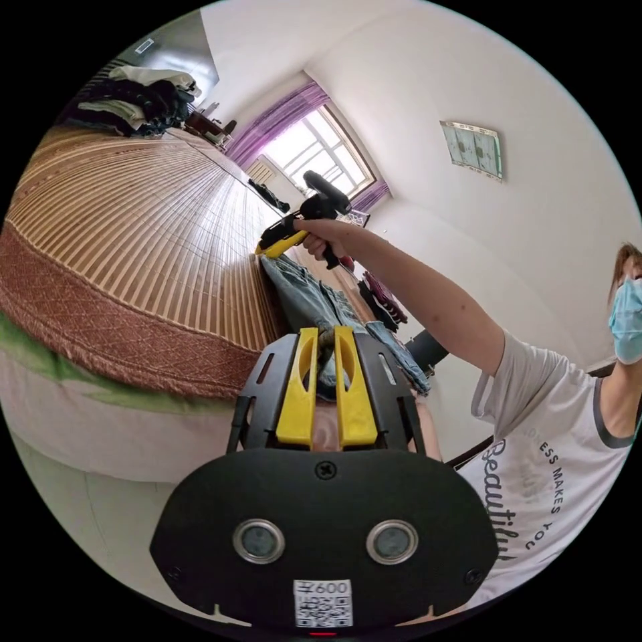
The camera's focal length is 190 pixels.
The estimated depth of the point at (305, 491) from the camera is 4 cm.
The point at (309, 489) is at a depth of 4 cm.
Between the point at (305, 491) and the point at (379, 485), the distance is 2 cm.
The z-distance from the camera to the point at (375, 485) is 4 cm.
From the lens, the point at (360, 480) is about 4 cm away.
